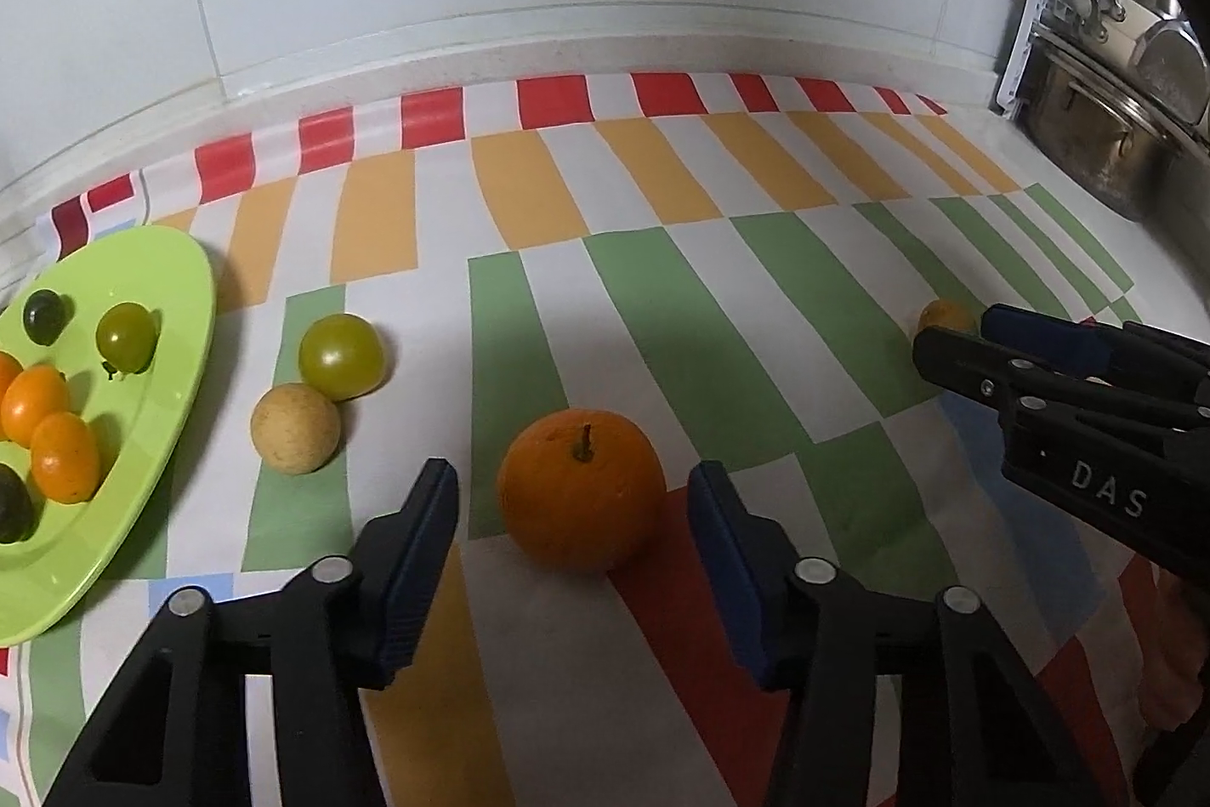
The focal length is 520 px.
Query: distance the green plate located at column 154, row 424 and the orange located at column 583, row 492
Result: 0.14 metres
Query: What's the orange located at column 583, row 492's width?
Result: 0.04 metres
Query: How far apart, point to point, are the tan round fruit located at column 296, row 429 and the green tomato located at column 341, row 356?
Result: 0.03 metres
